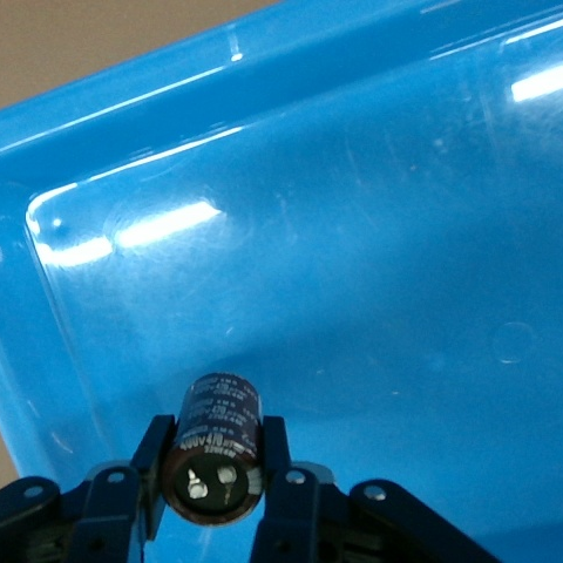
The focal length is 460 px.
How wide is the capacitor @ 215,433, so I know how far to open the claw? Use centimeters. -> Around 2.4 cm across.
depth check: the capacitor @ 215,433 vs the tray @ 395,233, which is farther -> The tray is the more distant one.
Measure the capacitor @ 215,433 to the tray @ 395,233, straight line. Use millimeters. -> I get 99 mm.
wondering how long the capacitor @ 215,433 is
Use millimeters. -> 46 mm.
